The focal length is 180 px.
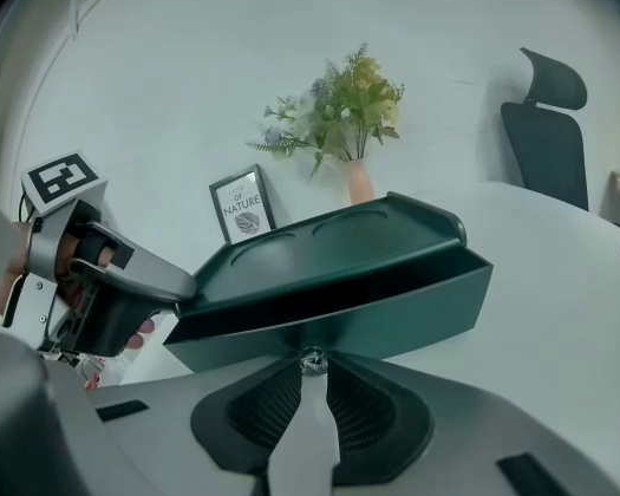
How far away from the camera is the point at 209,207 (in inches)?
18.97

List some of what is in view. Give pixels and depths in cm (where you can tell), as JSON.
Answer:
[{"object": "small metal knob", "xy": [310, 363]}, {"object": "drawer", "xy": [384, 313], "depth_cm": 10.9}, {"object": "dark chair", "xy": [554, 130]}]

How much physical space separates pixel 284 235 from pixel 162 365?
0.237 metres

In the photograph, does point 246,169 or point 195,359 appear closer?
point 195,359

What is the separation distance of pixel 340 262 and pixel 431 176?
19.54 inches

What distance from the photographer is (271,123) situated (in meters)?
0.351

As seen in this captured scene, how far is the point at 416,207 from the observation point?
0.152 m

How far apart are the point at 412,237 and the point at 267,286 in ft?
0.378

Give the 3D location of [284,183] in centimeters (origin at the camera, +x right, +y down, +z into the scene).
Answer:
(-6.9, -17.1, 46.2)

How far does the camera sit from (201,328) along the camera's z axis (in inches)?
5.28

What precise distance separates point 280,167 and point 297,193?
80 millimetres

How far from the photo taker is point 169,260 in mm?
555

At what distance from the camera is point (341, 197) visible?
0.473 metres

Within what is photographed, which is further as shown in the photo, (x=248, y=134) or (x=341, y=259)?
(x=248, y=134)

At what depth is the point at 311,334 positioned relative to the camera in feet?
0.364

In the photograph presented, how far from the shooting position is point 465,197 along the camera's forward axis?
37.0cm

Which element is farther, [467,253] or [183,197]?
[183,197]

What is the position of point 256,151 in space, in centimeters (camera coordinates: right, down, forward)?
(-13.6, -25.0, 42.8)
